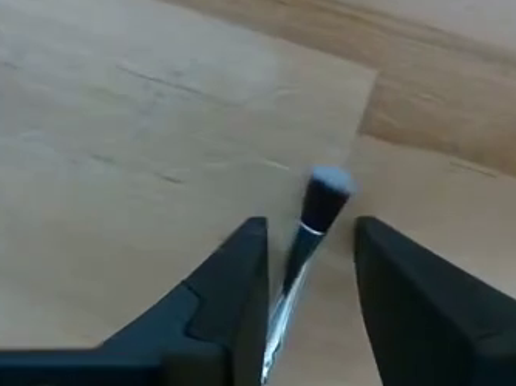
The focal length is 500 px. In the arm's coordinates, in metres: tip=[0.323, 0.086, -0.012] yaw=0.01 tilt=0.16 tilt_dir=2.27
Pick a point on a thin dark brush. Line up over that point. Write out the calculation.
Thin dark brush: at (315, 213)
Going straight down, the gripper lands at: (322, 241)
Offset right in the image ≈ -0.002 m
Offset up in the image ≈ 0.006 m
Image right, in the arm's axes = (cos(yaw), sin(yaw)) = (cos(0.01), sin(0.01)) = (1.000, 0.010)
Image up, in the arm's axes = (-sin(yaw), cos(yaw)) = (-0.010, 1.000)
Move = offset right · image right + offset up · image up = -0.002 · (1.000, 0.010) + 0.006 · (-0.010, 1.000) = (-0.002, 0.006) m
Goal = tip + move = (0.323, 0.086) + (-0.002, 0.006) = (0.321, 0.092) m
Distance to move = √((-0.002)² + 0.006²) = 0.006 m
Lined up before the move (within 0.02 m)? 0.006 < 0.02, so yes
